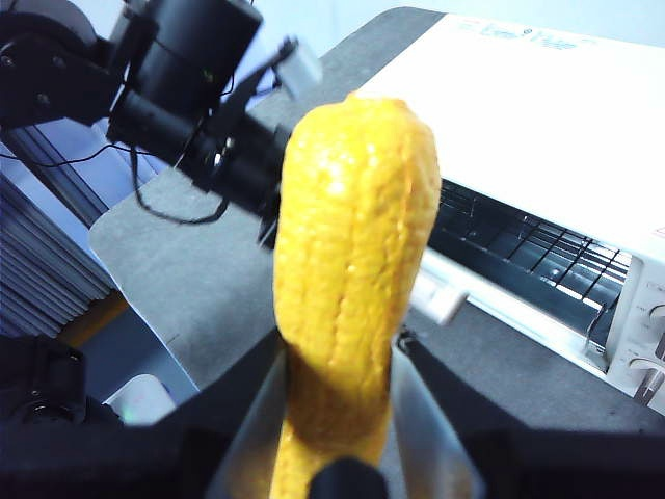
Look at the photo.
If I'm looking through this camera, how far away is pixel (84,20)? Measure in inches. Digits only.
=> 11.4
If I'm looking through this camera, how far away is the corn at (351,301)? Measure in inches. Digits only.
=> 4.3
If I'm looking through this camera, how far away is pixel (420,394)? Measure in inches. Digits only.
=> 3.7
